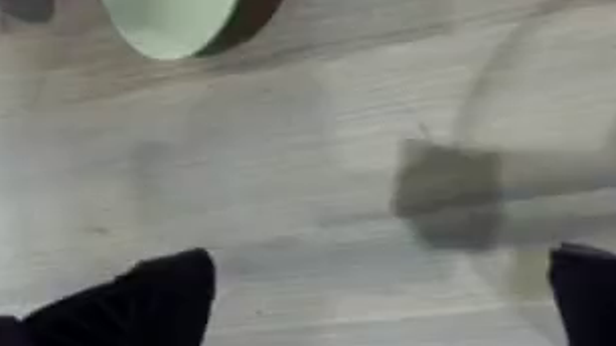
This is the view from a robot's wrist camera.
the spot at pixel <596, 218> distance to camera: 356 millimetres
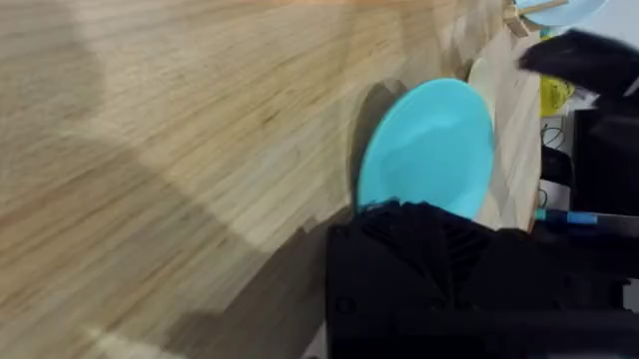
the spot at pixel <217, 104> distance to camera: 120 millimetres
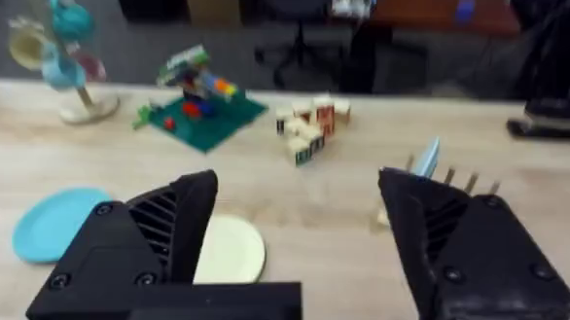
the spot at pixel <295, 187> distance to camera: 504 millimetres
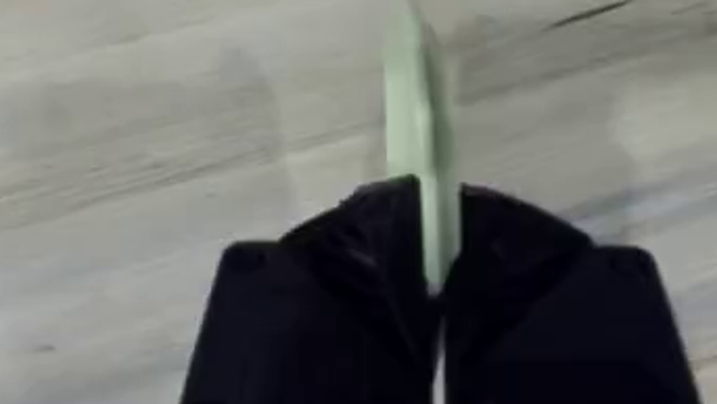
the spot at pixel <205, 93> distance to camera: 470 millimetres
